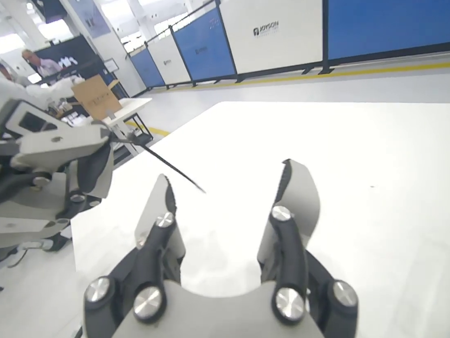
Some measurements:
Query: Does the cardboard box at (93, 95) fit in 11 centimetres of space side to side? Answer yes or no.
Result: no
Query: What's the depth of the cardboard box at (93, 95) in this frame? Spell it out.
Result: one hundred thirty-five centimetres
